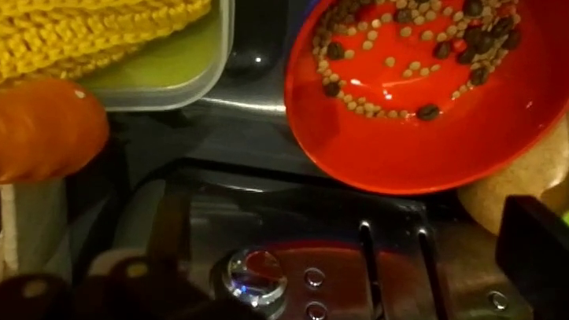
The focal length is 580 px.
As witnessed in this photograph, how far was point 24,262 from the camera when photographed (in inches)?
11.18

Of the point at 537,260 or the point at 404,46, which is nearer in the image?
the point at 537,260

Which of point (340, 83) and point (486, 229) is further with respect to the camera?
point (486, 229)

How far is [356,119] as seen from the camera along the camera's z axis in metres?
0.329

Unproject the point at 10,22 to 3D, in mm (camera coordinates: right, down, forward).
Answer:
(-110, -55, 223)

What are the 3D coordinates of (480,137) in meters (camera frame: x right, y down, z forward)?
(0.104, -0.012, 0.318)

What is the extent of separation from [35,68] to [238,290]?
0.439ft

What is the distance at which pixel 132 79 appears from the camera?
0.849 feet

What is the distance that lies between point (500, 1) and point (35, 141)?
22.5 centimetres

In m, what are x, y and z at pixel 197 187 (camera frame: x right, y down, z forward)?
(-0.050, 0.016, 0.329)

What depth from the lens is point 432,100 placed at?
328 mm

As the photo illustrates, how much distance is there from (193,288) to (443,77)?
24.4 centimetres

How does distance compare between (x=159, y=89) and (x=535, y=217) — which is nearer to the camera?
(x=535, y=217)

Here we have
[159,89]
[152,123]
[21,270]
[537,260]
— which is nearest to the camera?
[537,260]

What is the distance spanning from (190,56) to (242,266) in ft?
0.344

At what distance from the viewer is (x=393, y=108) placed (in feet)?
1.083

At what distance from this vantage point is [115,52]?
0.248 meters

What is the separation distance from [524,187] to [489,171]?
0.021 meters

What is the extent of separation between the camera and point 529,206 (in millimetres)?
153

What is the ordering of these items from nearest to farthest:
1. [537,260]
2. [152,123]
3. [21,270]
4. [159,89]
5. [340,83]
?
[537,260] → [159,89] → [21,270] → [340,83] → [152,123]

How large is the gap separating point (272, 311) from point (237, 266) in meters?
0.027

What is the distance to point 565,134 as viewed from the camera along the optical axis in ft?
0.995

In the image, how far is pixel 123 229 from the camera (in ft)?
1.023
